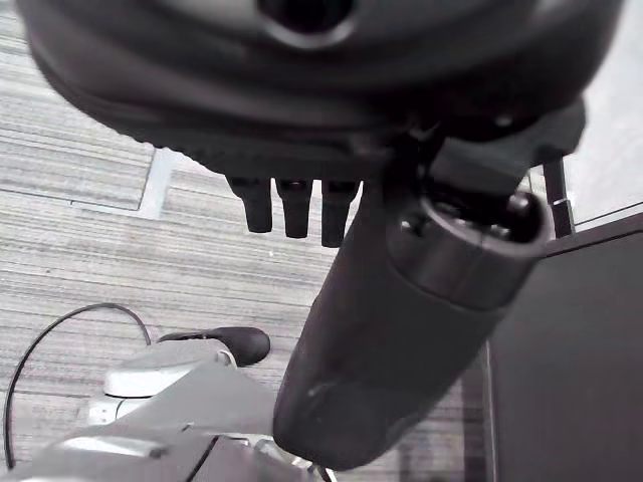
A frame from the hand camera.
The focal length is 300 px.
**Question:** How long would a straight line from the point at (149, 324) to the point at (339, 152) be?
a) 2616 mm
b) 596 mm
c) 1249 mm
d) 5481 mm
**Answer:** b

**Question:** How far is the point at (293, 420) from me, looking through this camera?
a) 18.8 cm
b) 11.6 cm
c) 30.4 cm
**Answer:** b

